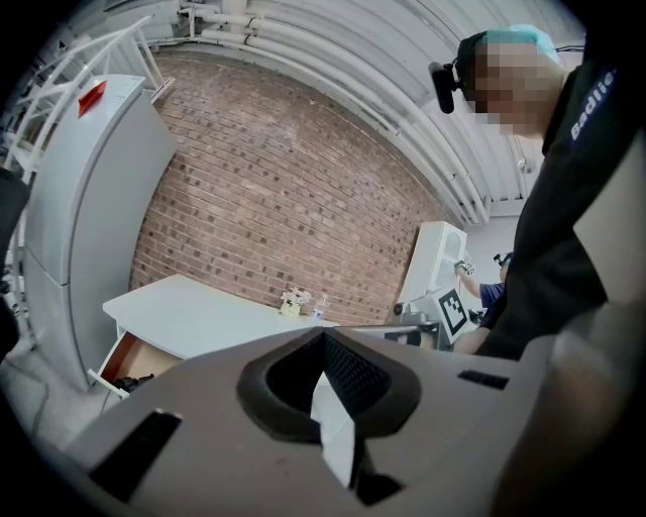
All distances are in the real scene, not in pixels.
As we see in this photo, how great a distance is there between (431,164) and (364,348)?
2023 mm

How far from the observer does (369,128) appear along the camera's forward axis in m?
1.187

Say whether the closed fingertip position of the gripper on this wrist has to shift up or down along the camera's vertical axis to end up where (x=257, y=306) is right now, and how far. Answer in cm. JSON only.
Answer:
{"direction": "down", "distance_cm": 27.1}

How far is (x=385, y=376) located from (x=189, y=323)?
70.0 centimetres

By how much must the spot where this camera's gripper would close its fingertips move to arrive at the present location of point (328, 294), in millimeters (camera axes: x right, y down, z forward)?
(32, 248, 1050)

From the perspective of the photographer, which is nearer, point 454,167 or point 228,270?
point 228,270

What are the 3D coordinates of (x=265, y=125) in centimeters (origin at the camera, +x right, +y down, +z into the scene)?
(-41.2, -93.3, 85.9)

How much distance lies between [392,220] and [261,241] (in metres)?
1.148

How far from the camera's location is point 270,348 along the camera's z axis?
0.075 meters

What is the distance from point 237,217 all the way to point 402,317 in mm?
991

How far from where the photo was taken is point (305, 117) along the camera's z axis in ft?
3.131

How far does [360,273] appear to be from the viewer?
125.7 cm

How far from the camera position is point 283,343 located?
0.082 metres

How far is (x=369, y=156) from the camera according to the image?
1.203 meters

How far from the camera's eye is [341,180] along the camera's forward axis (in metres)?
1.117

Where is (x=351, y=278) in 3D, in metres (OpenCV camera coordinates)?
(0.232, 0.185, 1.228)

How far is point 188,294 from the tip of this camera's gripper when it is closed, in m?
0.880

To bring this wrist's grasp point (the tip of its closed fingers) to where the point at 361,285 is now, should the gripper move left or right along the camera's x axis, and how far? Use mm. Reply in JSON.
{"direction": "right", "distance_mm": 322}

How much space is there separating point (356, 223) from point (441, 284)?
3.450 feet

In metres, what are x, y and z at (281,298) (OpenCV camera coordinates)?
(-0.271, 0.275, 0.938)

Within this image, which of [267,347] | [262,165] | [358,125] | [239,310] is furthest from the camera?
[358,125]

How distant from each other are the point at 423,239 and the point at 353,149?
1.083 metres

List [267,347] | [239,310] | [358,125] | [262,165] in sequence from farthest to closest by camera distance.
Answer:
1. [358,125]
2. [262,165]
3. [239,310]
4. [267,347]

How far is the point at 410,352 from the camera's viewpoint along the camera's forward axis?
2.70 inches

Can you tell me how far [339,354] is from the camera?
85 mm

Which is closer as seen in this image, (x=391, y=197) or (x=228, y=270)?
(x=228, y=270)

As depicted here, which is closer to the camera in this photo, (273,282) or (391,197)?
(273,282)
